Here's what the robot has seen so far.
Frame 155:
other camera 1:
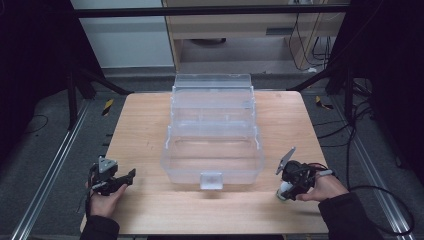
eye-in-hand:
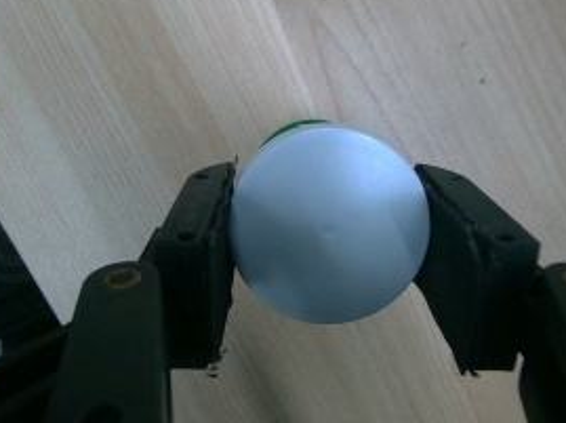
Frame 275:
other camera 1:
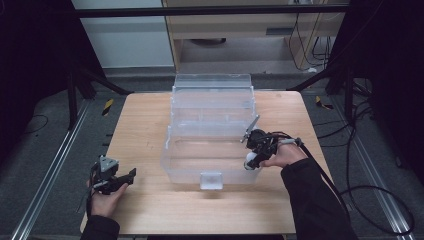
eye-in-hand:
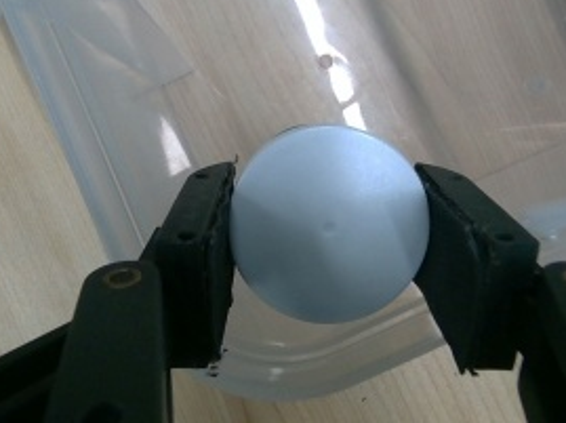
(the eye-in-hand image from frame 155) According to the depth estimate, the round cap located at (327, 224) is 0.080 m from the camera.
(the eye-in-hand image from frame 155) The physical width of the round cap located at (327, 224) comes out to 0.037 m.
